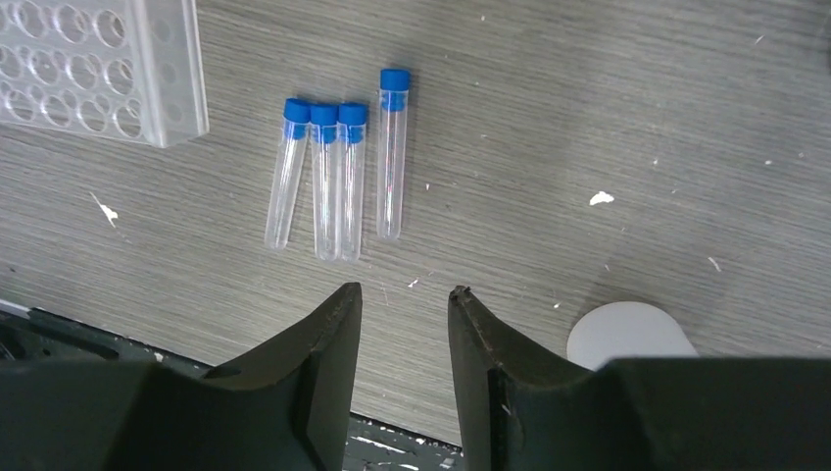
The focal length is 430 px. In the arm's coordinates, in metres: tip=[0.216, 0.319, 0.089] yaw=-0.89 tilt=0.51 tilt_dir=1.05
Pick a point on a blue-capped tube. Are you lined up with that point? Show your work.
Blue-capped tube: at (295, 113)
Going straight down, the gripper lands at: (433, 217)
Gap right in the image ≈ -0.064 m
Gap up in the image ≈ 0.053 m
Image right, in the arm's axes = (cos(yaw), sin(yaw)) = (cos(-0.89), sin(-0.89)) = (0.629, -0.777)
Image up, in the arm's axes = (-sin(yaw), cos(yaw)) = (0.777, 0.629)
Move = gap right × image right + gap up × image up = -0.064 × (0.629, -0.777) + 0.053 × (0.777, 0.629) = (0.001, 0.083) m
Goal = tip + move = (0.216, 0.319) + (0.001, 0.083) = (0.217, 0.402) m
Distance to move = √(0.001² + 0.083²) = 0.083 m
Lined up (within 0.02 m)? 0.083 ≥ 0.02, so no
